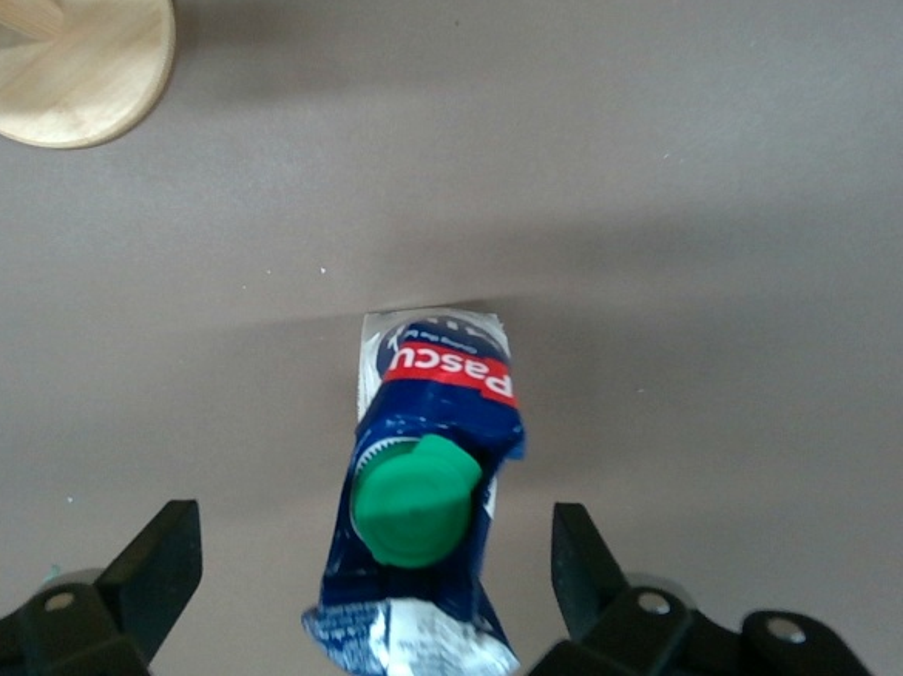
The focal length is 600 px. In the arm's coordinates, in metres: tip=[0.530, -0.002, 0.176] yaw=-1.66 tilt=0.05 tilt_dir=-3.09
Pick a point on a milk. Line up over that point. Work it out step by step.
Milk: at (431, 400)
Where the gripper would land: (376, 538)
Offset right in the image ≈ 0.016 m
Offset up in the image ≈ 0.037 m
Image right, in the arm's axes = (cos(yaw), sin(yaw)) = (cos(-1.66), sin(-1.66)) = (-0.089, -0.996)
Image up, in the arm's axes = (-sin(yaw), cos(yaw)) = (0.996, -0.089)
Move = offset right * image right + offset up * image up = 0.016 * (-0.089, -0.996) + 0.037 * (0.996, -0.089) = (0.035, -0.019) m
Target = tip + move = (0.530, -0.002) + (0.035, -0.019) = (0.565, -0.021) m
Length of the move = sqrt(0.035^2 + (-0.019)^2) = 0.040 m
Already lined up (within 0.02 m)? 0.040 >= 0.02, so no
